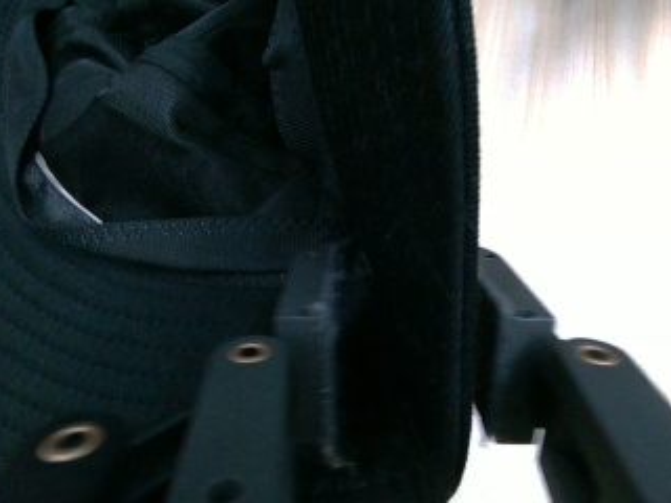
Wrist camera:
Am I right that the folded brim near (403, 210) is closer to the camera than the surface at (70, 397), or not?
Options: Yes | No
Yes
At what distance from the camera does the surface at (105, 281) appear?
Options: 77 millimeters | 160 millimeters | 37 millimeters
160 millimeters
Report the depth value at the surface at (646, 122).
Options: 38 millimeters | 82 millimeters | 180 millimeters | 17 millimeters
180 millimeters
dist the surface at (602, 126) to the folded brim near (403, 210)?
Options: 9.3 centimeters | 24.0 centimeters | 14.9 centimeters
14.9 centimeters
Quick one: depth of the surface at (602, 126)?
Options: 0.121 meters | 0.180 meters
0.180 meters
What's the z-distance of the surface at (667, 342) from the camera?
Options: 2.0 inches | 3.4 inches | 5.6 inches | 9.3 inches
5.6 inches
